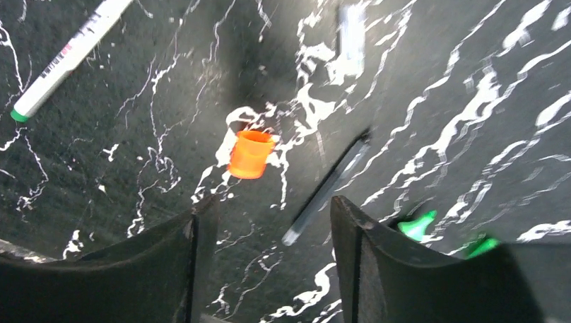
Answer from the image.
Find the depth of the spot at pixel <371, 34>. Use millimetres. Answer in a sentence.

Looking through the camera, the spot at pixel <371, 34> is about 191mm away.

Depth of the spot at pixel <156, 215> from the viewer? Use millimetres. Answer in a sentence.

The spot at pixel <156, 215> lies at roughly 252mm from the camera.

So is the spot at pixel <544, 202> further from the camera than 700mm, would you say? True or false?

False

Which object lies further away from the lens, the spot at pixel <351, 268> or the spot at pixel <126, 50>? Answer in a sentence.

Of the two, the spot at pixel <351, 268> and the spot at pixel <126, 50>, the farther is the spot at pixel <126, 50>.

